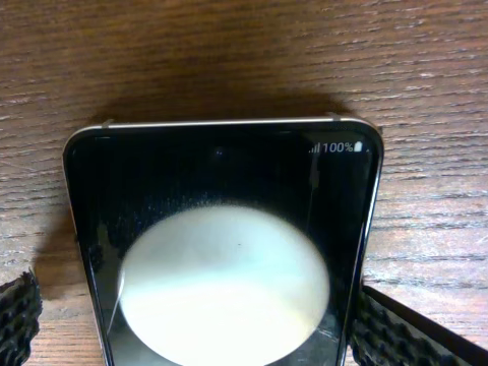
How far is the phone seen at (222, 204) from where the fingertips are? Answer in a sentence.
The phone seen at (222, 204) is located 3.4 cm from the end effector's fingertips.
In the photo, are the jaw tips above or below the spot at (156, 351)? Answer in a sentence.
In the photo, the jaw tips are above the spot at (156, 351).
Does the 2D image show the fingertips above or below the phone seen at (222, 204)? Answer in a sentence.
The fingertips appear below the phone seen at (222, 204) in the 2D image.
